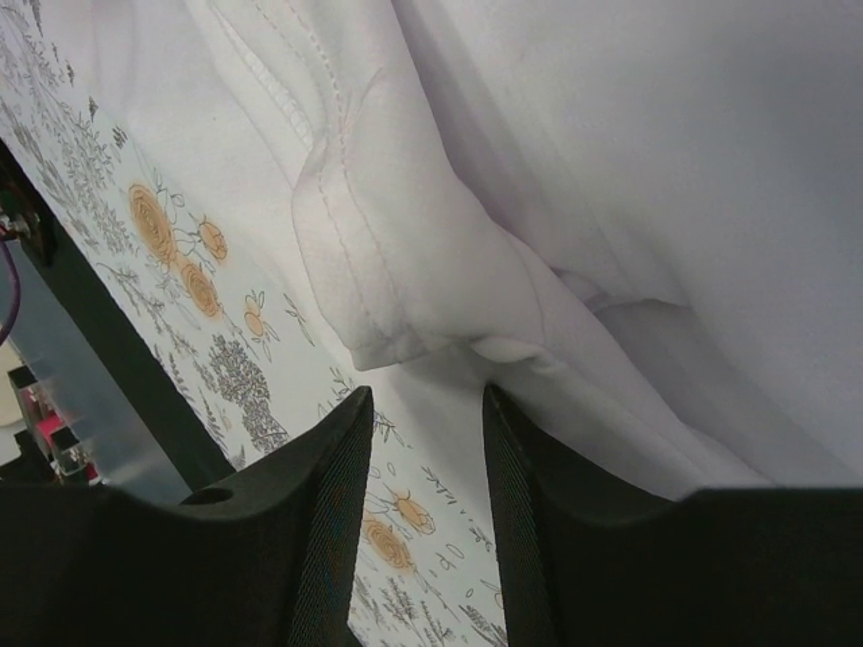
> How far is the fingertip position from the white cloth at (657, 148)?
Options: 8.6 cm | 14.9 cm | 2.8 cm | 4.9 cm
8.6 cm
